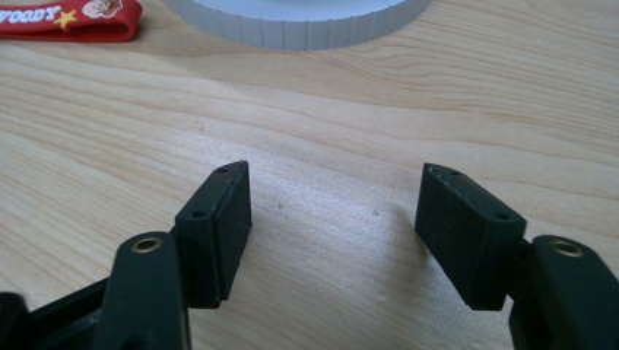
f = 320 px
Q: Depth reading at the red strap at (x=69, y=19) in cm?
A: 13.9 cm
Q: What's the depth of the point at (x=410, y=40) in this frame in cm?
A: 15.6 cm
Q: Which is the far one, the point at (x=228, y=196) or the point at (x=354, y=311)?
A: the point at (x=354, y=311)
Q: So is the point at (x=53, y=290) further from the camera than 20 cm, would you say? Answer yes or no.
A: no
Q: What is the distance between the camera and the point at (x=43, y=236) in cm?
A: 10.4 cm
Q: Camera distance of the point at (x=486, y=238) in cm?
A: 6.7 cm
